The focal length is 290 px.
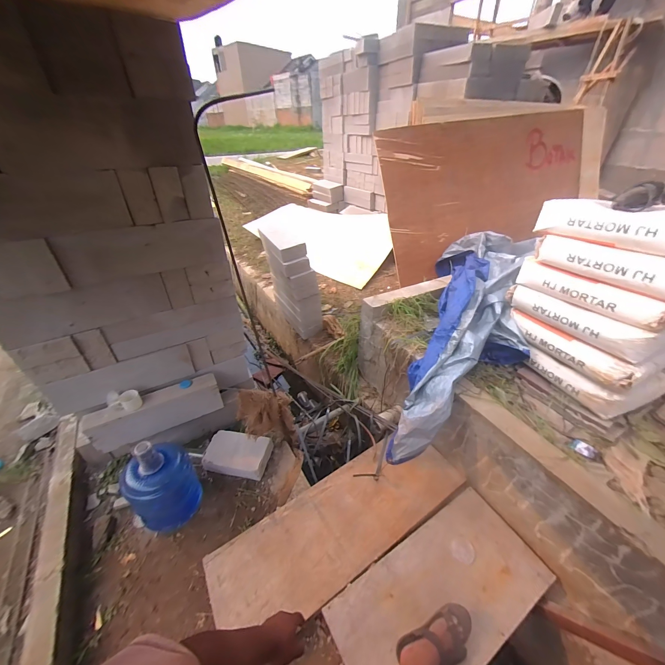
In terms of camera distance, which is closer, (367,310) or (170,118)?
(170,118)

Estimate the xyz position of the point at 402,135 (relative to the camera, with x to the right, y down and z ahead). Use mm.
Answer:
(462, -1306, 1908)

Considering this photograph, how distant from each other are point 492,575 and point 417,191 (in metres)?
2.31

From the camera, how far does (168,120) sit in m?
1.11

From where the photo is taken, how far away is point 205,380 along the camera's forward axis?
1566mm

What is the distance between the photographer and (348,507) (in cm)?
132.3

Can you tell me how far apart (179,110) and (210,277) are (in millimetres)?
678

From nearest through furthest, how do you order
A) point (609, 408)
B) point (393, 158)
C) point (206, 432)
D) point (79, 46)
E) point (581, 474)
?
point (79, 46)
point (581, 474)
point (609, 408)
point (206, 432)
point (393, 158)

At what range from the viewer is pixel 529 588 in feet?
3.52

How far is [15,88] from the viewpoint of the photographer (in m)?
0.80

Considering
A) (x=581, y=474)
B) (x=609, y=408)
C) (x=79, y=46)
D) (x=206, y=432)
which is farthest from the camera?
(x=206, y=432)

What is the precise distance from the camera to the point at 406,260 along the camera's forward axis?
220.4cm

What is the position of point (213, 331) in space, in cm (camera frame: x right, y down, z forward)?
(-66.2, -0.6, 160.2)

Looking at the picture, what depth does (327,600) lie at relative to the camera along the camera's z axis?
105.0 centimetres

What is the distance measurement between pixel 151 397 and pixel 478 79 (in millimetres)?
3001

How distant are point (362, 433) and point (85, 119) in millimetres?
1822

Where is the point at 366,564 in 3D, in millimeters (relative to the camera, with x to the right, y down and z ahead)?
(138, 926, 1147)

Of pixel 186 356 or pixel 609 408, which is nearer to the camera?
pixel 609 408

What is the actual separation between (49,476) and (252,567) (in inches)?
37.37

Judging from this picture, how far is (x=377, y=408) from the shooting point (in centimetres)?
184.2

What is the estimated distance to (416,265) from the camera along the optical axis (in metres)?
2.27

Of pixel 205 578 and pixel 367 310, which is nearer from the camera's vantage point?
pixel 205 578

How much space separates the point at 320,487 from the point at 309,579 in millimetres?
365
